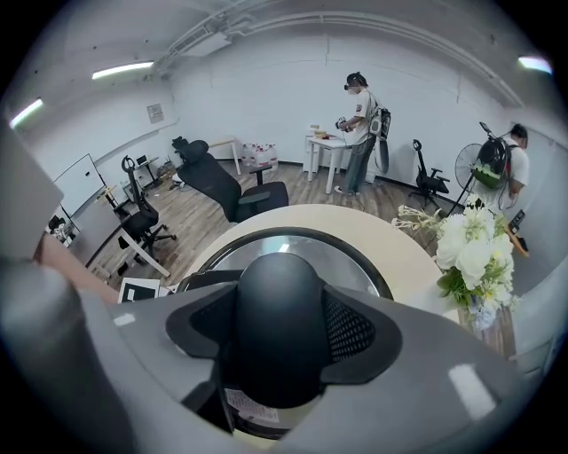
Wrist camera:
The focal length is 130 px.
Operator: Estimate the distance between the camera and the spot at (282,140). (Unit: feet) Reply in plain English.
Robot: The spot at (282,140) sits 8.7 feet from the camera.
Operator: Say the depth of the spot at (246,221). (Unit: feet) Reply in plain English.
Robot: In camera coordinates, the spot at (246,221) has a depth of 2.0 feet.
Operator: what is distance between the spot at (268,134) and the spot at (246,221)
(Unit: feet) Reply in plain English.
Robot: Going straight from the spot at (268,134) to the spot at (246,221) covers 9.3 feet.
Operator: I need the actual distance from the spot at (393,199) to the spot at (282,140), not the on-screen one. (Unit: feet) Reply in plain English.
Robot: The actual distance between the spot at (393,199) and the spot at (282,140) is close to 8.2 feet.
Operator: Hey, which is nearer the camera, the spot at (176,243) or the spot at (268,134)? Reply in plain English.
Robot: Checking the spot at (176,243) against the spot at (268,134), the one with less depth is the spot at (176,243).
